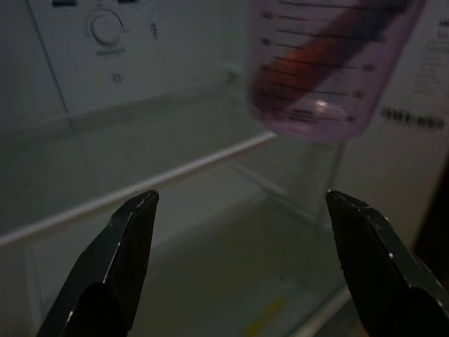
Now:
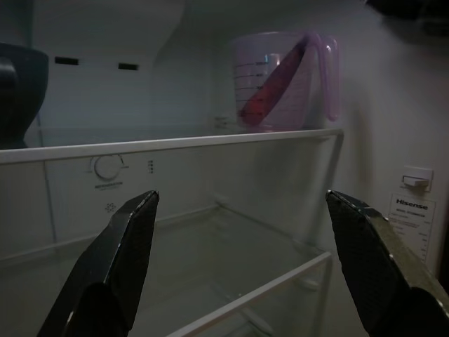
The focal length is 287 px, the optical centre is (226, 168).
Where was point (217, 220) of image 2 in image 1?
[230, 94]
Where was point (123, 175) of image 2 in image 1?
[124, 41]
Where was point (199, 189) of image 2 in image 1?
[209, 59]
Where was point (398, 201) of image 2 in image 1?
[440, 26]
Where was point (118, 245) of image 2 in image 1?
on the gripper
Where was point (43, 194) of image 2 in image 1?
[43, 61]
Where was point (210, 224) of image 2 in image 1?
[223, 99]
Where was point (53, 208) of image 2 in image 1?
[57, 78]
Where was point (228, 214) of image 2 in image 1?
[241, 85]
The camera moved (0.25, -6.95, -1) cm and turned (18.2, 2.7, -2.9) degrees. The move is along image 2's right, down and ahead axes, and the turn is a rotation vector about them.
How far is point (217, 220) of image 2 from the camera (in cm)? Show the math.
Match in image 1: (230, 94)
Lens distortion: small
With the camera's turn undone = (230, 94) rotated by (-18.2, -2.7, 2.9) degrees = (218, 187)
Parallax in y = 187 - 220 = -33 px
Pixels from centre = 187 - 168 = 19 px
Depth = (focal length · move down - pixels from centre · move ahead) / parallax = (287 · (-6.95) - 19 · (-1)) / (-33) = (-1994.65 - (-19)) / (-33) = -1975.65 / (-33) = 59.9 cm
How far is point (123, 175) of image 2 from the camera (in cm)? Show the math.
Match in image 1: (124, 41)
Lens distortion: small
With the camera's turn undone = (124, 41) rotated by (-18.2, -2.7, 2.9) degrees = (122, 133)
Parallax in y = 133 - 175 = -42 px
Pixels from centre = 133 - 168 = -35 px
Depth = (focal length · move down - pixels from centre · move ahead) / parallax = (287 · (-6.95) - (-35) · (-1)) / (-42) = (-1994.65 - 35) / (-42) = -2029.65 / (-42) = 48.3 cm
